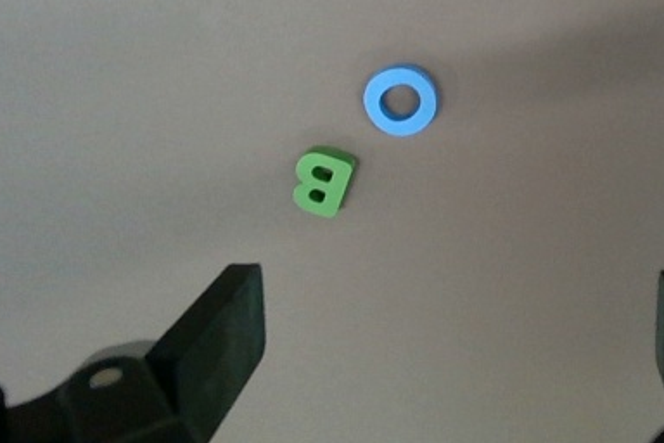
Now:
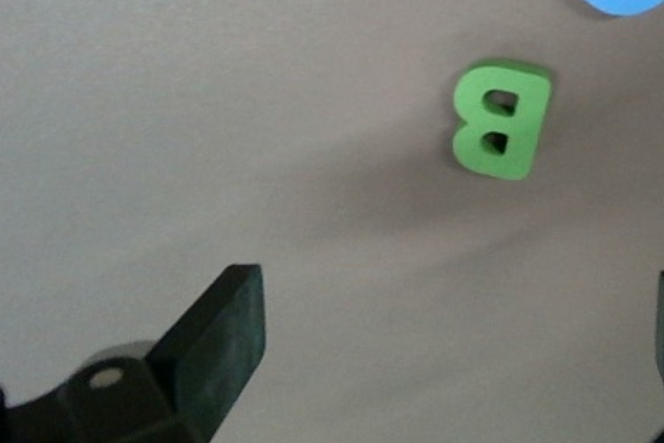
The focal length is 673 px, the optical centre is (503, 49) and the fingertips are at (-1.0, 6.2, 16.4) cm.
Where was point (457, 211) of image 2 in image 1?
[293, 231]
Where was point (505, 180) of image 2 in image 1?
[322, 216]
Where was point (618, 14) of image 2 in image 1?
[393, 134]
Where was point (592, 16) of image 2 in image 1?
[382, 131]
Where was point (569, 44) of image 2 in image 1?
[368, 144]
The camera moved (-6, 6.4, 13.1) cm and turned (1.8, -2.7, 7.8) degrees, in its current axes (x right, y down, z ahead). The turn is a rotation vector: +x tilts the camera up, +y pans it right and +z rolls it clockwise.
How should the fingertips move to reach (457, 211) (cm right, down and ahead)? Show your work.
In image 1: (293, 231)
Lens distortion: small
Without the rotation = (293, 231) rotated by (-1.8, 2.7, -7.8) degrees = (353, 276)
Disparity in x = 353 − 457 = -104 px
Pixels from centre = 353 − 503 = -150 px
Depth = (focal length × move right − pixels from centre × move ahead) ÷ disparity = (673 × (-6) − (-150) × 13.1) ÷ (-104) = (-4038 − (-1965)) ÷ (-104) = -2073 ÷ (-104) = 19.9 cm
Right of the camera = (x − centre x) × depth ÷ focal length = (457 − 503) × 19.9 ÷ 673 = -1.4 cm
Down from the camera = (y − centre y) × depth ÷ focal length = (211 − 49) × 19.9 ÷ 673 = 4.8 cm
Offset = (right, down, depth) − fingertips = (-1.4, 4.8, 19.9) − (-1.0, 6.2, 16.4) = (-0.4, -1.4, 3.5) cm
Would closing now pinch that exact spot? no
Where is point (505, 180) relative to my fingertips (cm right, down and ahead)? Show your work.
In image 1: (322, 216)
Lens distortion: small
Without the rotation = (322, 216) rotated by (-1.8, 2.7, -7.8) degrees = (380, 258)
Disparity in x = 380 − 505 = -125 px
Pixels from centre = 380 − 503 = -123 px
Depth = (focal length × move right − pixels from centre × move ahead) ÷ disparity = (673 × (-6) − (-123) × 13.1) ÷ (-125) = (-4038 − (-1611.3)) ÷ (-125) = -2426.7 ÷ (-125) = 19.4 cm
Right of the camera = (x − centre x) × depth ÷ focal length = (505 − 503) × 19.4 ÷ 673 = 0.1 cm
Down from the camera = (y − centre y) × depth ÷ focal length = (180 − 49) × 19.4 ÷ 673 = 3.8 cm
Offset = (right, down, depth) − fingertips = (0.1, 3.8, 19.4) − (-1.0, 6.2, 16.4) = (1.1, -2.4, 3.0) cm
Would closing now pinch that exact spot? no
